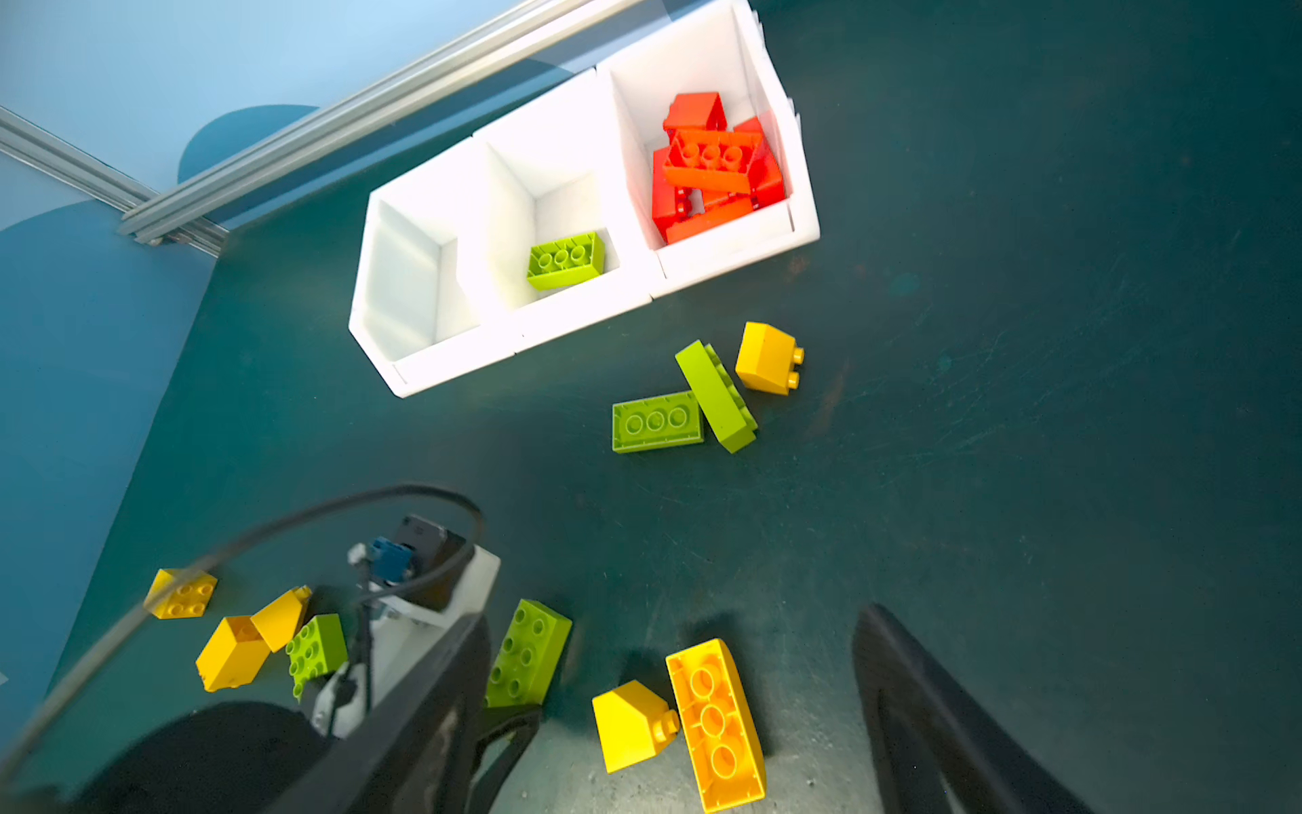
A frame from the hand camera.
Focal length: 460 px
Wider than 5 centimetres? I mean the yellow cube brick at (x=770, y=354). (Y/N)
N

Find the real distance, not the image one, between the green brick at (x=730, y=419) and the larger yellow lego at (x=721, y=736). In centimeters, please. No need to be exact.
approx. 16 centimetres

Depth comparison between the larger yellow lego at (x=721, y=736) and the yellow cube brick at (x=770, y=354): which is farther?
the yellow cube brick

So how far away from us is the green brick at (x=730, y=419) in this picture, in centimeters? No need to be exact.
approx. 28 centimetres

